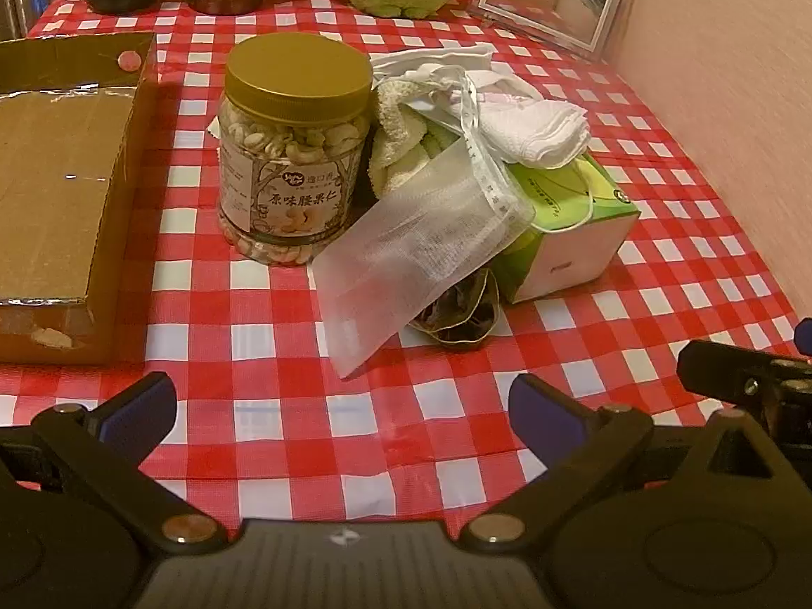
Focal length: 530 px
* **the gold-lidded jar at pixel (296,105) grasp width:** 92 millimeters
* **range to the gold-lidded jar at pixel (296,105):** 291 millimeters
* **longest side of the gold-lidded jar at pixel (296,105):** 164 millimeters
